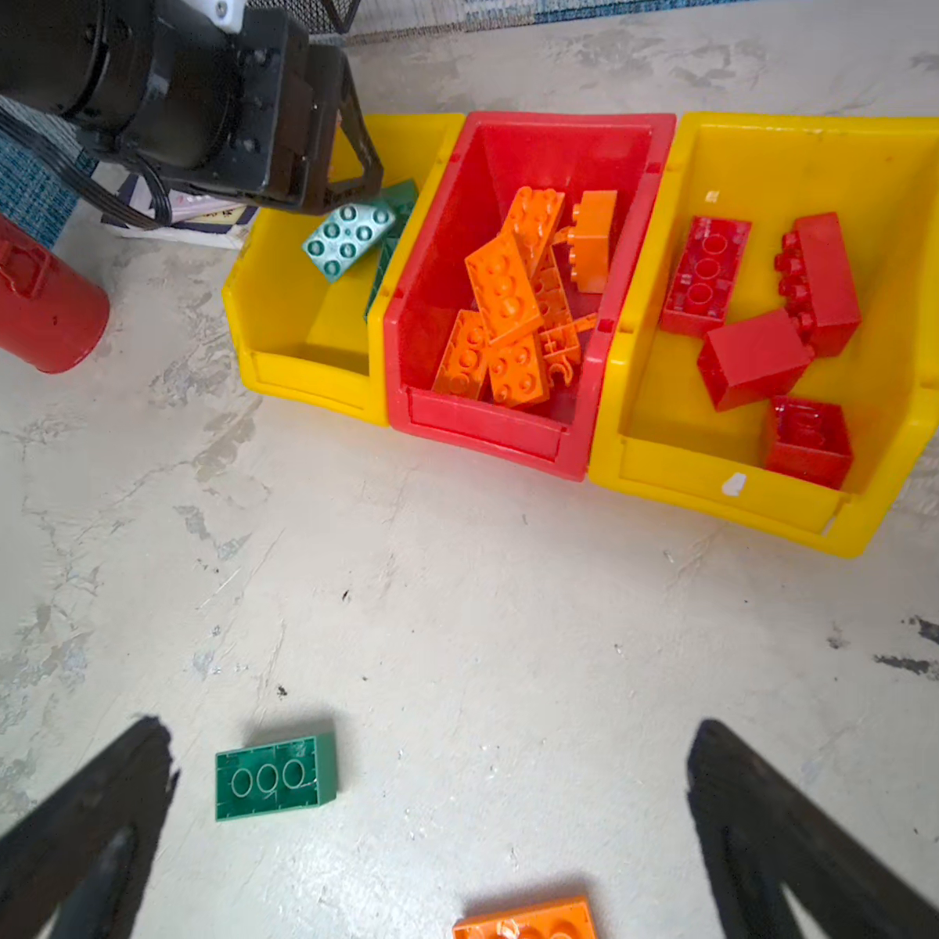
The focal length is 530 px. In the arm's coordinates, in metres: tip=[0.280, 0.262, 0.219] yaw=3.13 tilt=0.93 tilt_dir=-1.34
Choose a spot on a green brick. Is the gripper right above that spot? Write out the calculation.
Green brick: pixel (273, 777)
Spot straight below the gripper: (547, 734)
Error right in the image ≈ -0.148 m
Error up in the image ≈ -0.020 m
Image right, in the arm's axes = (cos(yaw), sin(yaw)) = (cos(3.13), sin(3.13)) = (-1.000, 0.012)
Image up, in the arm's axes = (-sin(yaw), cos(yaw)) = (-0.012, -1.000)
Move = error right × image right + error up × image up = -0.148 × (-1.000, 0.012) + (-0.020) × (-0.012, -1.000) = (0.148, 0.018) m
New position = tip + move = (0.280, 0.262) + (0.148, 0.018) = (0.428, 0.280) m
Distance to move = √(0.148² + 0.018²) = 0.149 m
Lined up (within 0.02 m)? 0.149 ≥ 0.02, so no
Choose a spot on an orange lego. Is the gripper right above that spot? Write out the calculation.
Orange lego: pixel (461, 369)
Spot straight below the gripper: (547, 734)
Error right in the image ≈ -0.031 m
Error up in the image ≈ 0.196 m
Image right, in the arm's axes = (cos(yaw), sin(yaw)) = (cos(3.13), sin(3.13)) = (-1.000, 0.012)
Image up, in the arm's axes = (-sin(yaw), cos(yaw)) = (-0.012, -1.000)
Move = error right × image right + error up × image up = -0.031 × (-1.000, 0.012) + 0.196 × (-0.012, -1.000) = (0.029, -0.196) m
New position = tip + move = (0.280, 0.262) + (0.029, -0.196) = (0.309, 0.066) m
Distance to move = √(0.029² + (-0.196)²) = 0.198 m
Lined up (within 0.02 m)? 0.198 ≥ 0.02, so no
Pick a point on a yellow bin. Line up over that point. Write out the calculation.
Yellow bin: pixel (763, 170)
Spot straight below the gripper: (547, 734)
Error right in the image ≈ 0.142 m
Error up in the image ≈ 0.246 m
Image right, in the arm's axes = (cos(yaw), sin(yaw)) = (cos(3.13), sin(3.13)) = (-1.000, 0.012)
Image up, in the arm's axes = (-sin(yaw), cos(yaw)) = (-0.012, -1.000)
Move = error right × image right + error up × image up = 0.142 × (-1.000, 0.012) + 0.246 × (-0.012, -1.000) = (-0.145, -0.244) m
New position = tip + move = (0.280, 0.262) + (-0.145, -0.244) = (0.135, 0.018) m
Distance to move = √((-0.145)² + (-0.244)²) = 0.284 m
Lined up before moving (within 0.02 m)? 0.284 ≥ 0.02, so no
